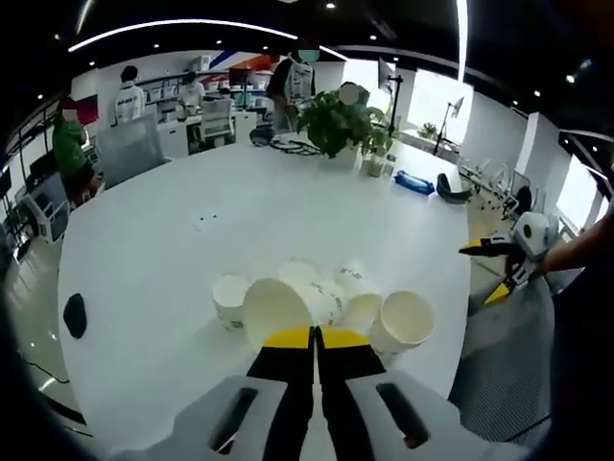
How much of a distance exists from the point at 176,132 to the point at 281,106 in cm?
158.2

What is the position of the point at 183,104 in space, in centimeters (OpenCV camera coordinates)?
(-224.9, -222.4, 251.0)

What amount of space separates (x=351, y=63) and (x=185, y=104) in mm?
4577

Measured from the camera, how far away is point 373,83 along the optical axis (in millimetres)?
4225

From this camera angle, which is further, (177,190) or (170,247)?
(177,190)

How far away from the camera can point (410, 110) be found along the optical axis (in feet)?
13.708

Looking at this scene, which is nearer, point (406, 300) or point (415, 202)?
point (406, 300)

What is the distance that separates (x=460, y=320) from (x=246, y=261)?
43.3 cm

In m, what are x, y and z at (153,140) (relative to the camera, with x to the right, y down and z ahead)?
(-1.050, -0.599, 0.934)

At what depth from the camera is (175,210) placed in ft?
1.547

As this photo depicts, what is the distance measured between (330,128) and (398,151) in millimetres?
937

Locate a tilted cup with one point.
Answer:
(275, 309)

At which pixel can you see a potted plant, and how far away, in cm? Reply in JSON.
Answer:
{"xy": [336, 120], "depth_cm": 63.3}

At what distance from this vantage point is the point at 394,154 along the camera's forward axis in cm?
126.8

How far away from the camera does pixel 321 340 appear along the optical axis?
94 mm

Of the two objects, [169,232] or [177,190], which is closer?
[169,232]

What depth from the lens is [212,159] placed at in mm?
807

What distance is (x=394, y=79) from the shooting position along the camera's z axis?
1.615m

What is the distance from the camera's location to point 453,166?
140.7 cm

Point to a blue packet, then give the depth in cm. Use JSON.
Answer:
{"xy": [414, 182], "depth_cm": 74.2}
